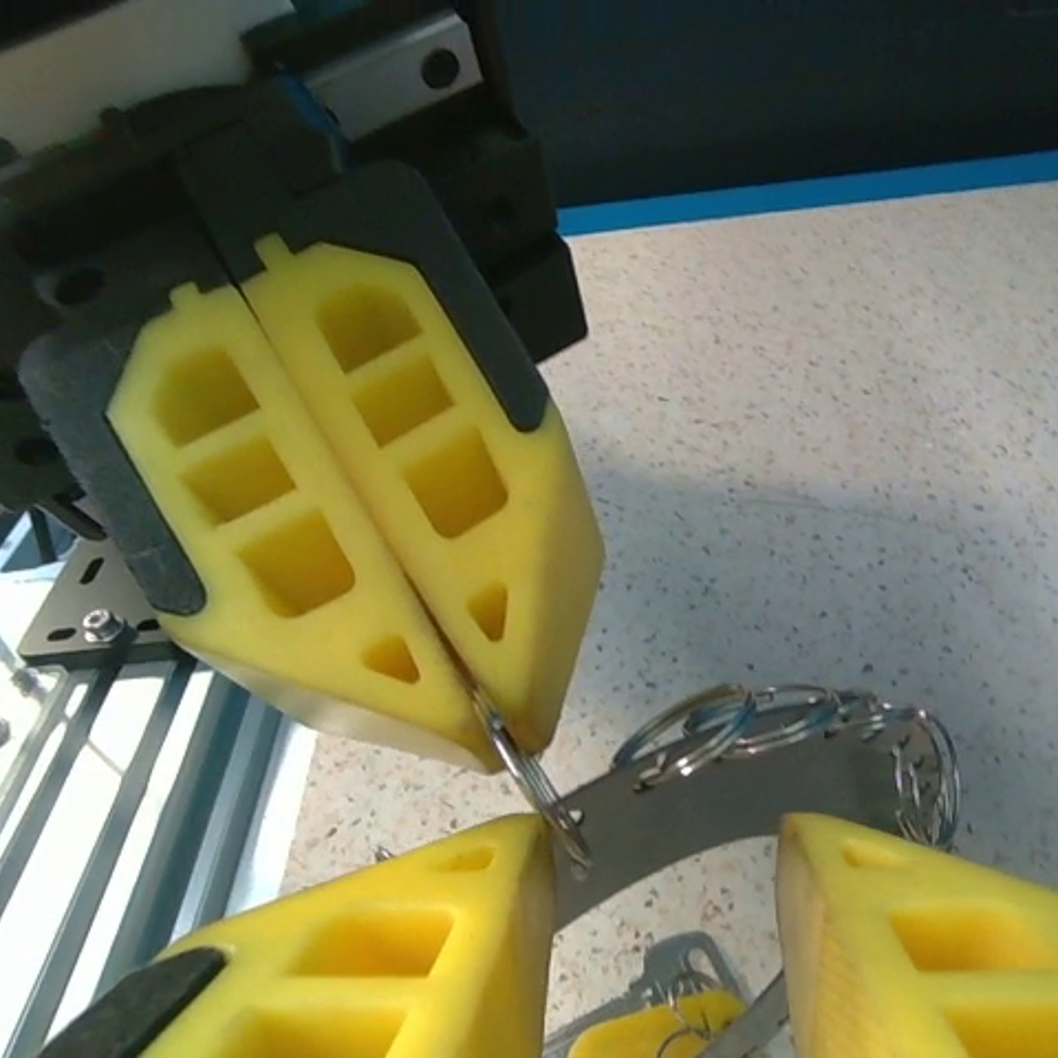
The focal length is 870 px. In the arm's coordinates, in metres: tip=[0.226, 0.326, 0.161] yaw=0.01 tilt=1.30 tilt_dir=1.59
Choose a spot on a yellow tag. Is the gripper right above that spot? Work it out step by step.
Yellow tag: pixel (635, 1026)
Going straight down, the gripper lands: below the image
Offset right in the image ≈ -0.015 m
Offset up in the image ≈ 0.030 m
Image right, in the arm's axes = (cos(yaw), sin(yaw)) = (cos(0.01), sin(0.01)) = (1.000, 0.010)
Image up, in the arm's axes = (-sin(yaw), cos(yaw)) = (-0.010, 1.000)
Move = offset right × image right + offset up × image up = -0.015 × (1.000, 0.010) + 0.030 × (-0.010, 1.000) = (-0.015, 0.030) m
Target = tip + move = (0.226, 0.326) + (-0.015, 0.030) = (0.211, 0.356) m
Length of the move = √((-0.015)² + 0.030²) = 0.034 m
Lined up (within 0.02 m)? 0.034 ≥ 0.02, so no
